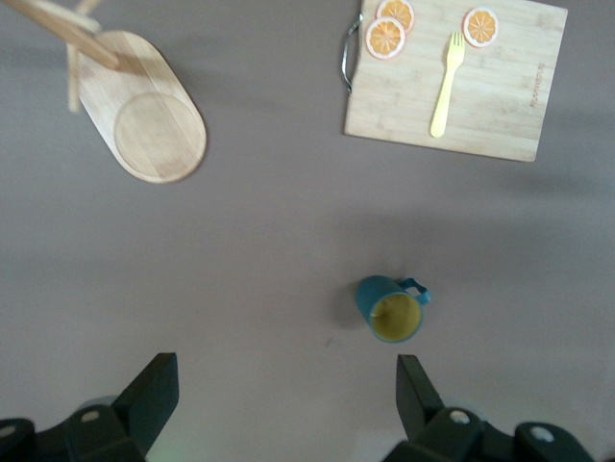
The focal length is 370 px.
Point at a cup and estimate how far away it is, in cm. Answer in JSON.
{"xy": [391, 312], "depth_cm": 61.0}
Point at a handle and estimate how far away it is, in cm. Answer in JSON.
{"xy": [359, 18], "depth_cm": 54.9}
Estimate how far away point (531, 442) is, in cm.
9.4
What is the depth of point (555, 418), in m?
0.749
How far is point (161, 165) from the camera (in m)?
0.550
